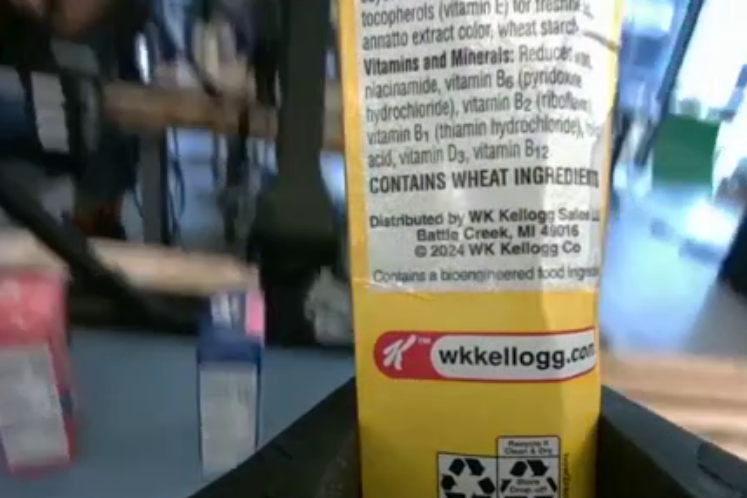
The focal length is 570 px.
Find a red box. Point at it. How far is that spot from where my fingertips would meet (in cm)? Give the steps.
Where the fingertips would meet: at (484, 400), depth: about 10.9 cm
Red box: at (23, 302), depth: about 36.2 cm
Forward = object depth - fingertip depth = 36.2 - 10.9 = 25.3 cm
Right of the fingertips: about -27.3 cm
Down from the fingertips: about -2.0 cm
Distance = sqrt(forward^2 + right^2 + down^2) = sqrt(25.3^2 + (-27.3)^2 + (-2.0)^2) = 37.3 cm
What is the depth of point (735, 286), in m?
3.396
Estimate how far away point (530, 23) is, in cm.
6.7
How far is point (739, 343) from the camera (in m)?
2.829
